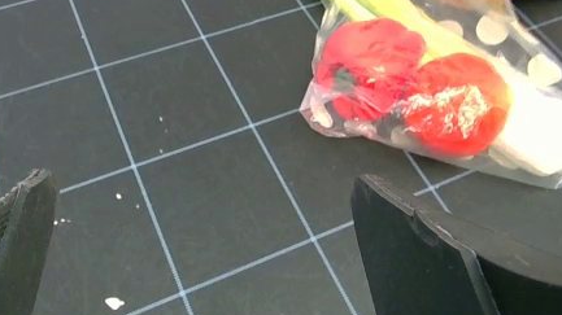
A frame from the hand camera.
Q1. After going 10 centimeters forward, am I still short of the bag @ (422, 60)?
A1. yes

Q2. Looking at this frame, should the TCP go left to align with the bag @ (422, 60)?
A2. no

